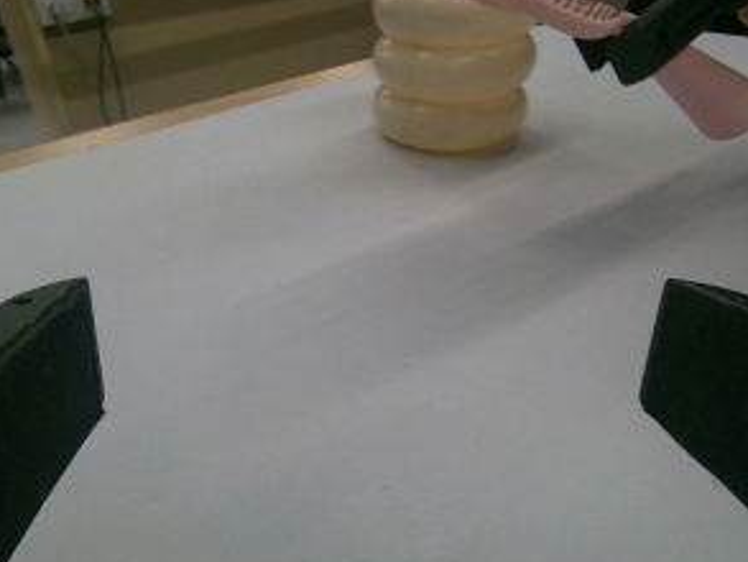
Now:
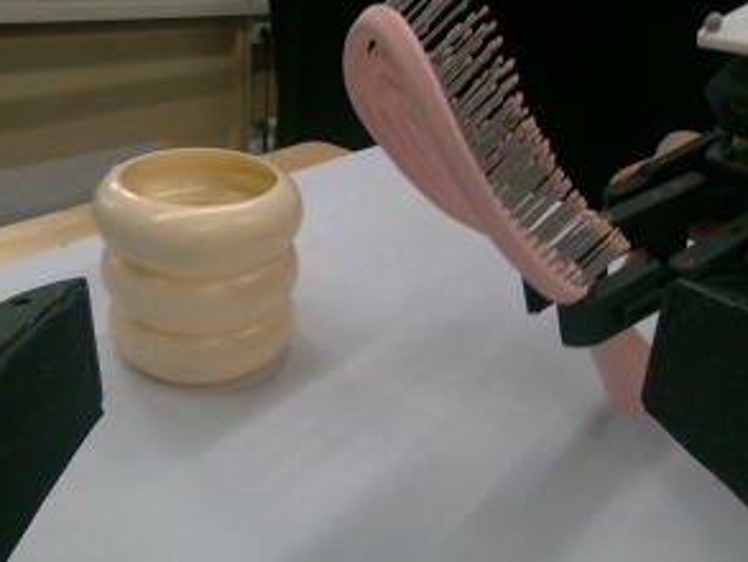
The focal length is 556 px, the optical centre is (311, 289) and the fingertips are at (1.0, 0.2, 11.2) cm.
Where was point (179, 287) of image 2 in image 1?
[442, 58]
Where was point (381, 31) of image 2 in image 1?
out of view
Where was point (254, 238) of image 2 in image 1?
[506, 13]
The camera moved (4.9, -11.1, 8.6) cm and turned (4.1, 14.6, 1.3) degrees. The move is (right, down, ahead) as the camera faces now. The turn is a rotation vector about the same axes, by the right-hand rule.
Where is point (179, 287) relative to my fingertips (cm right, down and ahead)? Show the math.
Match in image 1: (442, 58)
Lens distortion: small
Without the rotation = (442, 58) rotated by (-4.1, -14.6, -1.3) degrees = (292, 107)
Parallax in y = 107 − 287 = -180 px
Pixels from centre = 107 − 289 = -182 px
Depth = (focal length × move down − pixels from centre × move ahead) / parallax = (556 × (-11.1) − (-182) × 8.6) / (-180) = (-6171.6 − (-1565.2)) / (-180) = -4606.4 / (-180) = 25.6 cm
Right of the camera = (x − centre x) × depth / focal length = (179 − 311) × 25.6 / 556 = -6.1 cm
Down from the camera = (y − centre y) × depth / focal length = (287 − 289) × 25.6 / 556 = -0.1 cm
From the fingertips = (right, down, depth) − fingertips = (-6.1, -0.1, 25.6) − (1.0, 0.2, 11.2) = (-7.1, -0.3, 14.4) cm
Would the fingertips close on that exact spot? no
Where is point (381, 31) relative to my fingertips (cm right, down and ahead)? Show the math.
Match in image 1: out of view, so can't triangulate
Estimated depth ≈ 14.7 cm
Right of the camera = (x − centre x) × depth / focal length = (381 − 311) × 14.7 / 556 = 1.9 cm
Down from the camera = (y − centre y) × depth / focal length = (31 − 289) × 14.7 / 556 = -6.8 cm
From the fingertips = (right, down, depth) − fingertips = (1.9, -6.8, 14.7) − (1.0, 0.2, 11.2) = (0.9, -7.0, 3.5) cm
Would the fingertips close on that exact spot? no
